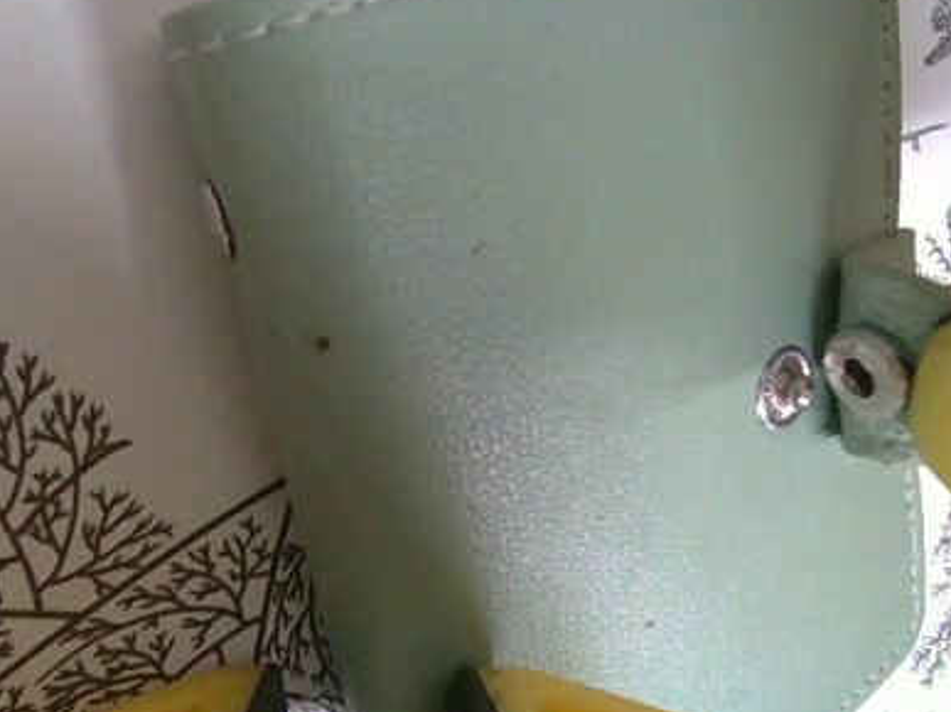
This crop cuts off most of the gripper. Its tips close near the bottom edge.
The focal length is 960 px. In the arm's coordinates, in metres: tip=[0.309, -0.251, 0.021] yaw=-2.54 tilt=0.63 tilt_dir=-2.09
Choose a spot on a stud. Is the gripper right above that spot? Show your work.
Stud: at (785, 386)
Where the gripper would land: (375, 707)
Error right in the picture ≈ 0.044 m
Error up in the picture ≈ 0.028 m
Picture right, in the arm's axes = (cos(yaw), sin(yaw)) = (cos(-2.54), sin(-2.54)) = (-0.824, -0.566)
Picture up, in the arm's axes = (-sin(yaw), cos(yaw)) = (0.566, -0.824)
Move = error right × picture right + error up × picture up = 0.044 × (-0.824, -0.566) + 0.028 × (0.566, -0.824) = (-0.020, -0.048) m
New position = tip + move = (0.309, -0.251) + (-0.020, -0.048) = (0.289, -0.299) m
Distance to move = √((-0.020)² + (-0.048)²) = 0.052 m
Lined up (within 0.02 m)? 0.052 ≥ 0.02, so no
